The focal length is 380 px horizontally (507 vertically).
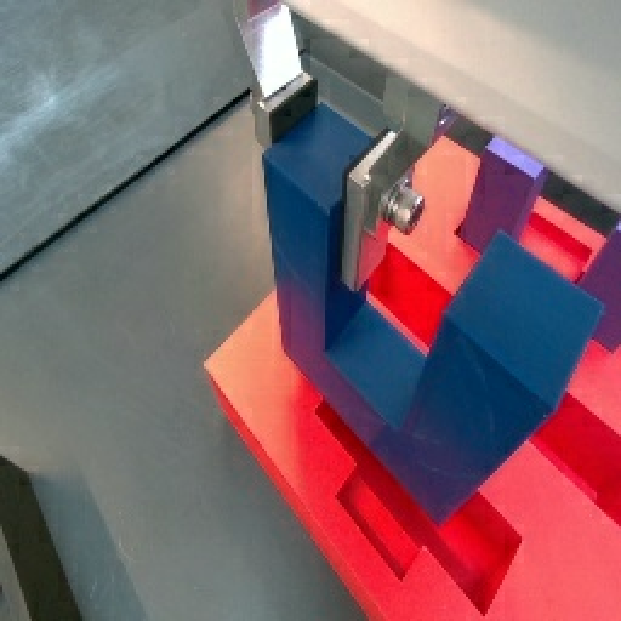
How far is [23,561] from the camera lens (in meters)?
0.196

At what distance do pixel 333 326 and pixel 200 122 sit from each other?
31.5cm

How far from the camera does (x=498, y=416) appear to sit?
0.344 ft

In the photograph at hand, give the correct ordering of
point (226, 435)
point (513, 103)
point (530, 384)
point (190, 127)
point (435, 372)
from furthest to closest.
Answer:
point (190, 127), point (226, 435), point (435, 372), point (530, 384), point (513, 103)

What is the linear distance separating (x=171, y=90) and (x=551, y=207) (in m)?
0.360

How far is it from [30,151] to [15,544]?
26.3 centimetres

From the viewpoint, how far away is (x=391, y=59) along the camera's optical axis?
0.254 feet

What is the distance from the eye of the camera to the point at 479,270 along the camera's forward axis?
10.7 centimetres

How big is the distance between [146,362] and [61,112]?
20.9 centimetres

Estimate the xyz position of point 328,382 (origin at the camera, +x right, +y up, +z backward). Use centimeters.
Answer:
(1.2, -2.7, -18.7)

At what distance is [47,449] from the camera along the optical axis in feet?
0.865

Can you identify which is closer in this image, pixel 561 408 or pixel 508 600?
pixel 508 600

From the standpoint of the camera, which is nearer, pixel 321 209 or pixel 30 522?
pixel 321 209

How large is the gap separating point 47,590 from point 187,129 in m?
0.328

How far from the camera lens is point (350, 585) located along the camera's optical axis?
0.655 feet

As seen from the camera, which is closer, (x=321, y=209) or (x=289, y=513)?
(x=321, y=209)

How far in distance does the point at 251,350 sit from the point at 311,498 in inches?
2.92

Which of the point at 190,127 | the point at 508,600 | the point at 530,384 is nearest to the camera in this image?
the point at 530,384

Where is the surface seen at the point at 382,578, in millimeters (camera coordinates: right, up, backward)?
(36, -92, -171)

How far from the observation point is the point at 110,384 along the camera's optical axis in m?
0.284

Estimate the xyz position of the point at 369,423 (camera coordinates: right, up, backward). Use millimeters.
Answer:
(30, -39, -173)

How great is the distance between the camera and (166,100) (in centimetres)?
39.3

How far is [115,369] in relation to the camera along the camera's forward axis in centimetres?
28.9
